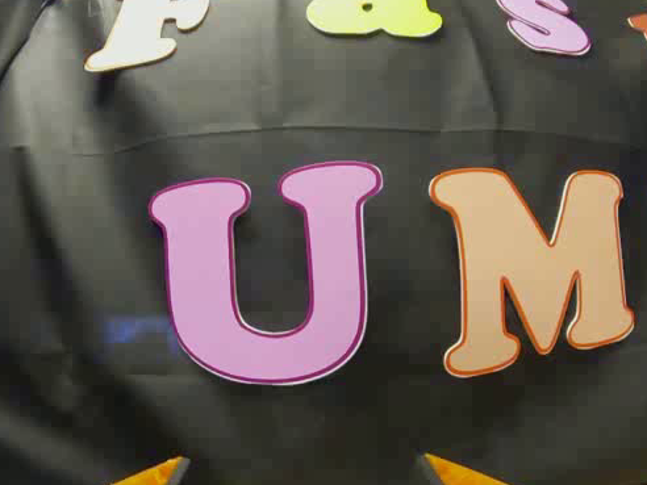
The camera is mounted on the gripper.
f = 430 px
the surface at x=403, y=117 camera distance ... 0.59 m
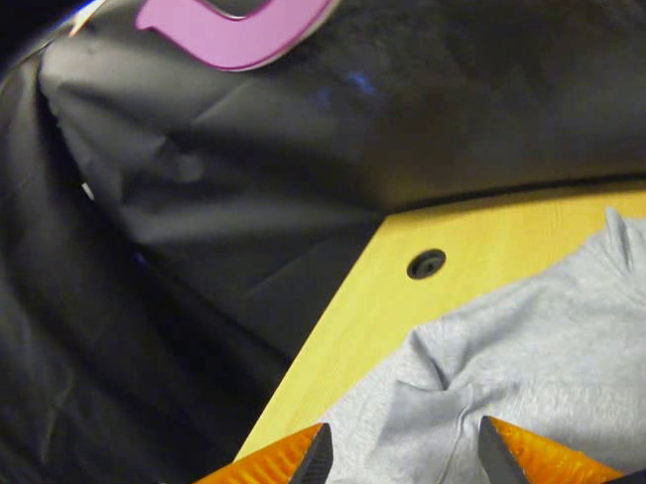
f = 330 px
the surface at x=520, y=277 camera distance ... 0.28 m
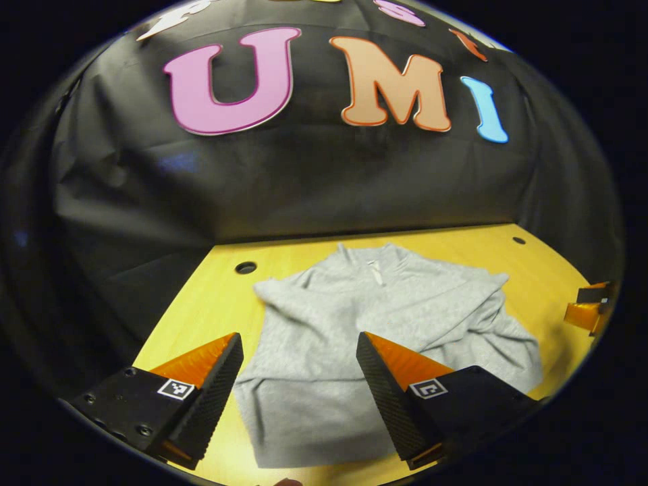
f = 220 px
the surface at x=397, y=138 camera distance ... 0.44 m
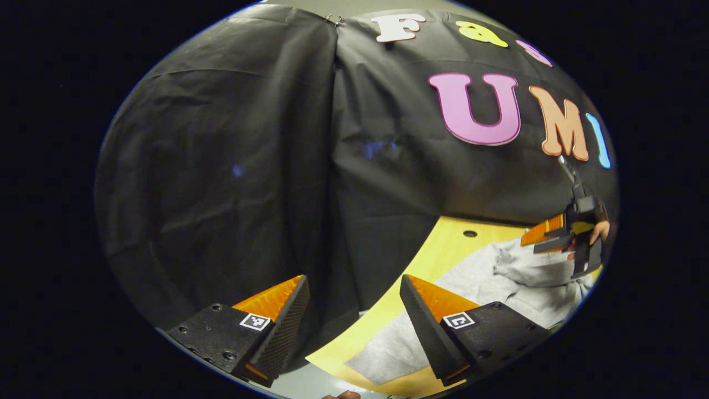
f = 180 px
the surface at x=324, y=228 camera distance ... 0.63 m
